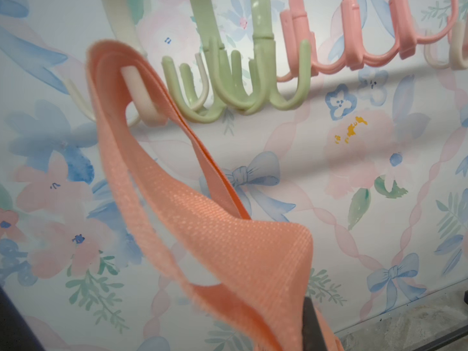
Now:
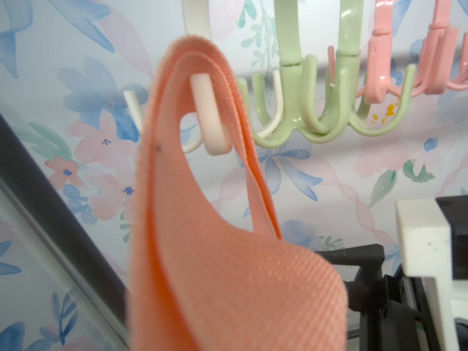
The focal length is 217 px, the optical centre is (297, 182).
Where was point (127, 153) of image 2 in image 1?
[79, 196]
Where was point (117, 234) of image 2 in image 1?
[62, 295]
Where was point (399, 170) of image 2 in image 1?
[371, 187]
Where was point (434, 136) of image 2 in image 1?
[398, 151]
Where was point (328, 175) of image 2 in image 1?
[301, 200]
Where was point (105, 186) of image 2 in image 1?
[50, 237]
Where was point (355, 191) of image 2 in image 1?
[331, 214]
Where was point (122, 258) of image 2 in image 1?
[66, 327]
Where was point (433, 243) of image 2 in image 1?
moved
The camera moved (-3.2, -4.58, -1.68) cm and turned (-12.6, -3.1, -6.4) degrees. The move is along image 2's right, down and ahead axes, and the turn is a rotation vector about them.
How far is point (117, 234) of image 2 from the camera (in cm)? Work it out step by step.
Match in image 1: (62, 295)
Lens distortion: small, but non-square pixels can throw off triangulation
Estimated depth ~ 40.9 cm
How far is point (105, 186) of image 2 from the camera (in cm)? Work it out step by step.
Match in image 1: (50, 237)
Lens distortion: small
Corrected for the turn = (50, 237) rotated by (12.6, 3.1, 6.4) degrees = (77, 162)
Parallax in x = 77 - 105 = -28 px
Pixels from centre = 77 - 297 = -220 px
Depth = (focal length * move right - pixels from centre * move ahead) / parallax = (217 * (-3.2) - (-220) * (-1.68)) / (-28) = (-694.4 - 369.6) / (-28) = -1064 / (-28) = 38.0 cm
